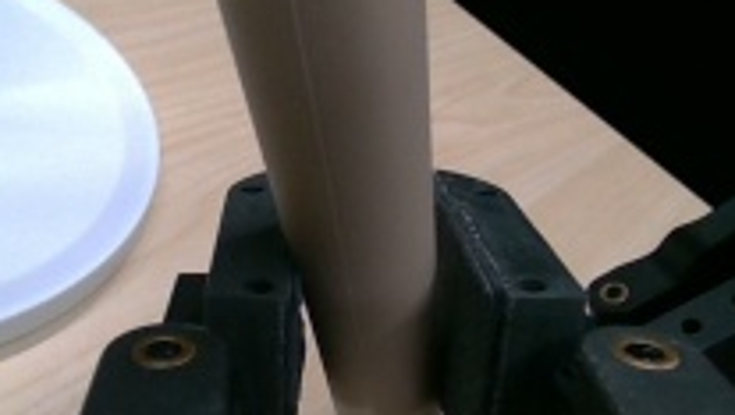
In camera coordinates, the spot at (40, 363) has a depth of 22.0cm.
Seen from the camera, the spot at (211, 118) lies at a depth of 33.8cm.
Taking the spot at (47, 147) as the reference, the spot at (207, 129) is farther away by 6.3cm.
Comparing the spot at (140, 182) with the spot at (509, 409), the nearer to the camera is the spot at (509, 409).
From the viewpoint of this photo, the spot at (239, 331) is 8.1cm away.
